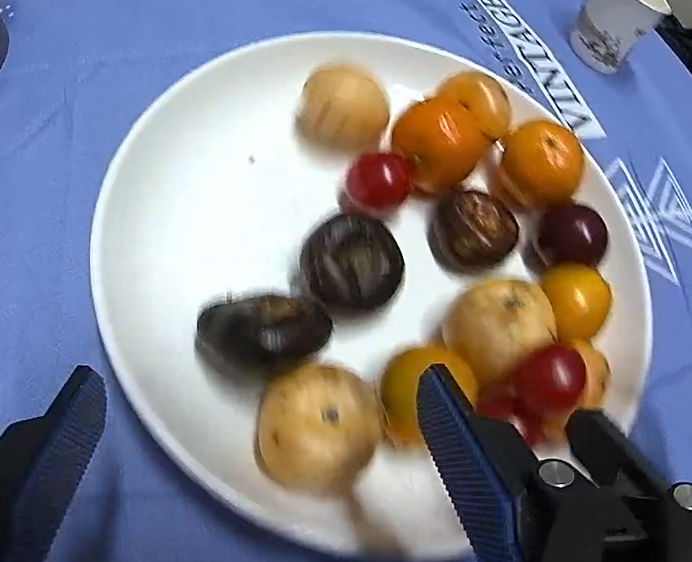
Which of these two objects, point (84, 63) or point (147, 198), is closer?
point (147, 198)

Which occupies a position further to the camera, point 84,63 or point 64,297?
point 84,63

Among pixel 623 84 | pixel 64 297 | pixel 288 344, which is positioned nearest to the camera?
pixel 288 344

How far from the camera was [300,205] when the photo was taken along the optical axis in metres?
0.237

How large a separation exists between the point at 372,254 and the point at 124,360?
0.341 feet

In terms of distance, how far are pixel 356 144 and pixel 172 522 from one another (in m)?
0.191

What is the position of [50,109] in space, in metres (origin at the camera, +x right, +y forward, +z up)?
(-0.166, 0.238, 0.097)

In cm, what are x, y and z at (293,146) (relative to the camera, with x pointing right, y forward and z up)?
(-2.6, 25.1, 6.9)

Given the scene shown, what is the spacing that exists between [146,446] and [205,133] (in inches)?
5.77

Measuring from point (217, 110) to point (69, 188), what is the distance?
85 mm

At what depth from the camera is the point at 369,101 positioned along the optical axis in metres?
0.232

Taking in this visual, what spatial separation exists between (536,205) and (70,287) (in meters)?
0.229

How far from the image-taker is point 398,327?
22.0 cm

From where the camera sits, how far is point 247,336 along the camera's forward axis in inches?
6.51

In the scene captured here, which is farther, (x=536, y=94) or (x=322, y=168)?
(x=536, y=94)

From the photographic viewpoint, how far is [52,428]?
83 mm

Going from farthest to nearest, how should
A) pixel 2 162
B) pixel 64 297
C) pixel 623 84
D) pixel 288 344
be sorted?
pixel 623 84 > pixel 2 162 > pixel 64 297 > pixel 288 344

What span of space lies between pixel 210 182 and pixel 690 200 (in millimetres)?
351

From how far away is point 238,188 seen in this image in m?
0.232

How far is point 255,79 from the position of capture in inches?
9.57

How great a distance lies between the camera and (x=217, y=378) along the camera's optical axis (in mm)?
188

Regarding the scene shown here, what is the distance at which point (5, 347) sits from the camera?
179 mm

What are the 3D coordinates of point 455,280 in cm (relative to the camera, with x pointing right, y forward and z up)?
(5.2, 23.6, 0.0)
